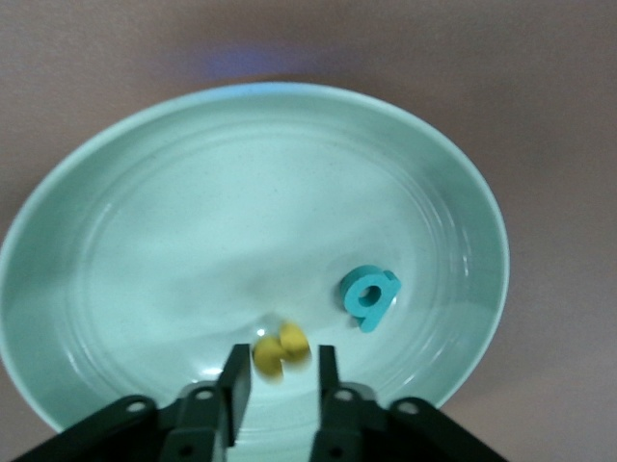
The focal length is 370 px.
Measure how far the point at column 572, row 370 and the green plate @ column 145, row 241 are from each other.
(A) 127.6 centimeters (B) 26.9 centimeters (C) 277.7 centimeters (D) 58.6 centimeters
=> (B) 26.9 centimeters
quick check: the point at column 329, row 162 or the point at column 516, row 418 closer to cam?
(A) the point at column 329, row 162 (B) the point at column 516, row 418
=> (A) the point at column 329, row 162
What's the distance to the green plate @ column 145, row 241 from the camera position?
(A) 7.5 centimeters (B) 27.6 centimeters (C) 14.3 centimeters
=> (C) 14.3 centimeters
Which sits further from the lens, the point at column 257, row 238 or the point at column 572, row 370?
(A) the point at column 257, row 238 (B) the point at column 572, row 370
=> (B) the point at column 572, row 370
distance camera the point at column 402, row 63
(A) 13.4 centimeters (B) 7.9 centimeters
=> (A) 13.4 centimeters
